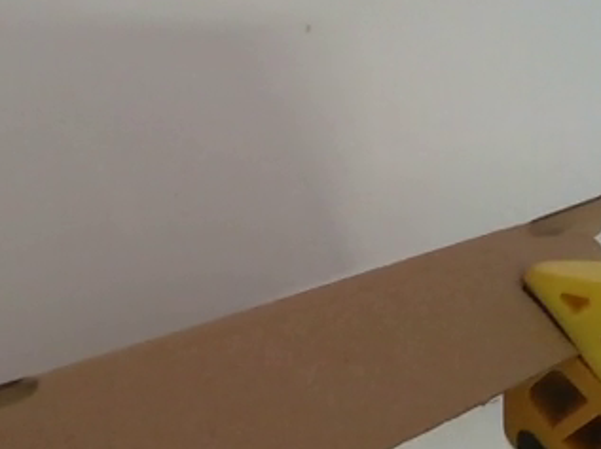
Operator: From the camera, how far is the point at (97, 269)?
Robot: Somewhere near 27.4 cm.
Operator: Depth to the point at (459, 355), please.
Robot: Estimated at 17.0 cm.
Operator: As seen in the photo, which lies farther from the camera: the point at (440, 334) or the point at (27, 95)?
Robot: Farther: the point at (27, 95)
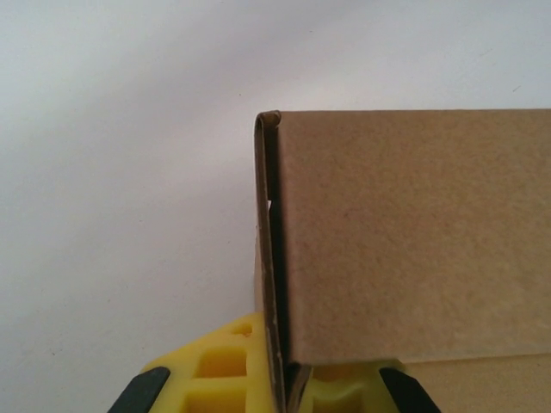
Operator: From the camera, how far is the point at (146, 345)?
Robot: Somewhere near 12.8 cm.
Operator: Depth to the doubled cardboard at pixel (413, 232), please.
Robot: Estimated at 7.0 cm.
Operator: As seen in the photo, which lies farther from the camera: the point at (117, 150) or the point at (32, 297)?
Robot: Farther: the point at (117, 150)
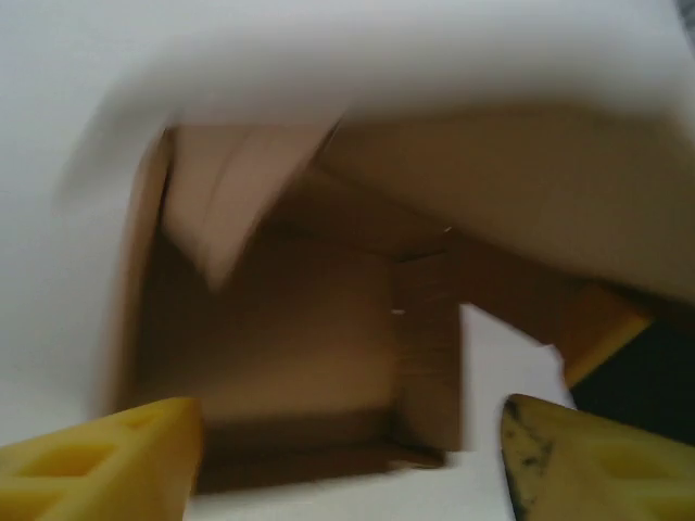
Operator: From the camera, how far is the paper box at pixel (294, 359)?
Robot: Somewhere near 20.8 cm.
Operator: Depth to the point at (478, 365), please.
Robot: Estimated at 25.7 cm.
